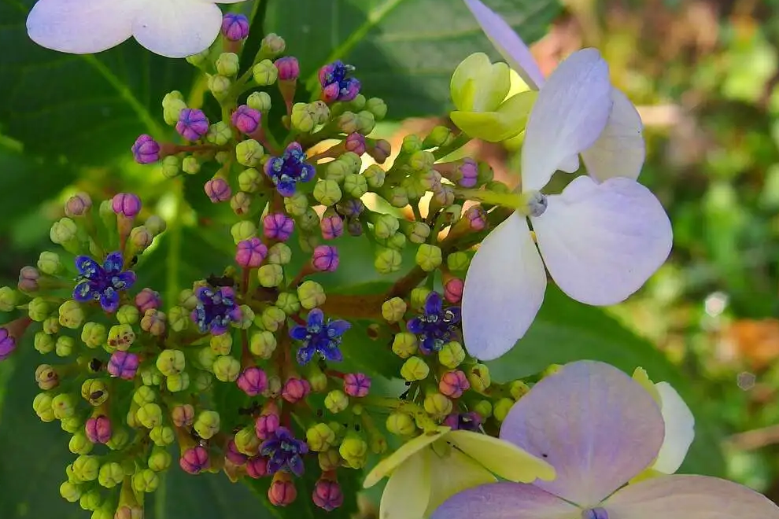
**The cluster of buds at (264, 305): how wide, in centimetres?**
5.3 cm

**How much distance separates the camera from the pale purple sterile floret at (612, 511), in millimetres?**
130 mm

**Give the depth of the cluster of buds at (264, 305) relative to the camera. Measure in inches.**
5.3 in

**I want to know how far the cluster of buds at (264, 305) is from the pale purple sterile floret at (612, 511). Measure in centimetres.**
4.0 cm

